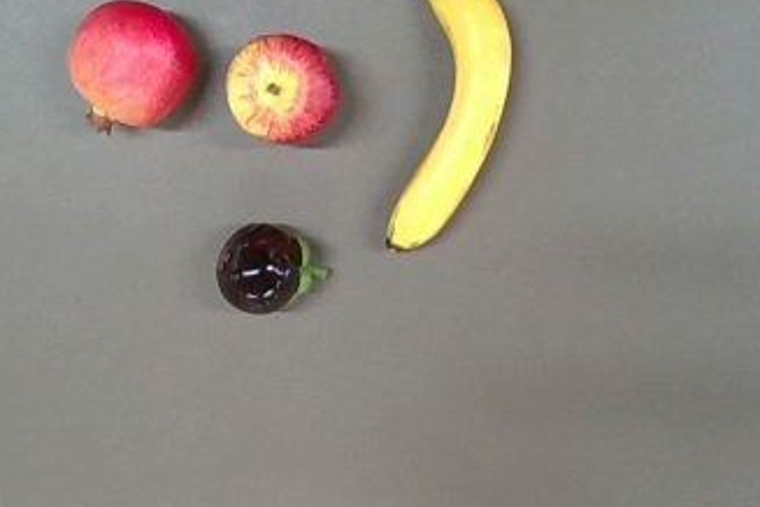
**If the camera image is displayed rotated a half-turn, which side, left or right, would the apple be on relative to the banana?**
right

**If the apple were shoved straight away from the banana, which way would it slide in the camera's view, right or left?**
left

